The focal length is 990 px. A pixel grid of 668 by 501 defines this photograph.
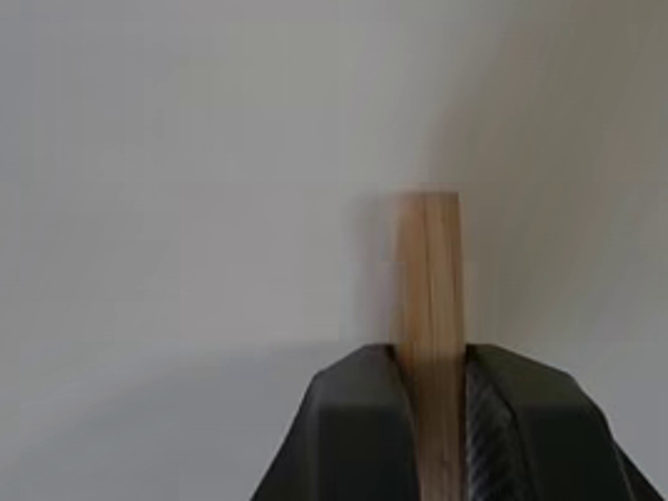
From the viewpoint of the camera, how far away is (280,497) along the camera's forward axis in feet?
0.230

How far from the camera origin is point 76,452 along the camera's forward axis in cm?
10.5

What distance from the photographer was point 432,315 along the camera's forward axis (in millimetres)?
100

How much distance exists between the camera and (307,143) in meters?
0.108

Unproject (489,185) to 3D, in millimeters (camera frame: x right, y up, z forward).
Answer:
(17, 7, 108)

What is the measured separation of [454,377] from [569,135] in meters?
0.031

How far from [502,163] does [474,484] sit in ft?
0.118

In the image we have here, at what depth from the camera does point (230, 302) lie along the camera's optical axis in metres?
0.106

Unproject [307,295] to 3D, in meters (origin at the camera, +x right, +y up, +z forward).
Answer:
(-0.003, -0.005, 0.106)

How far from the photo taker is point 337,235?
0.351ft

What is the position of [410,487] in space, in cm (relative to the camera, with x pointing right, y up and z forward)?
(0.5, -1.7, 6.9)

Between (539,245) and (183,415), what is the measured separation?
1.68 inches

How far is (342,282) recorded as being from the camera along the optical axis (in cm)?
10.7

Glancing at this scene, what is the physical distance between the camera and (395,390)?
0.270ft

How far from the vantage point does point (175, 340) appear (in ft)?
0.348
